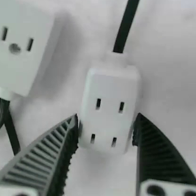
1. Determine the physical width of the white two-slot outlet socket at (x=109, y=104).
around 29 millimetres
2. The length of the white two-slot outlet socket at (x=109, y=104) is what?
around 56 millimetres
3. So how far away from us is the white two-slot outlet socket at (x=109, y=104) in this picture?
around 110 millimetres
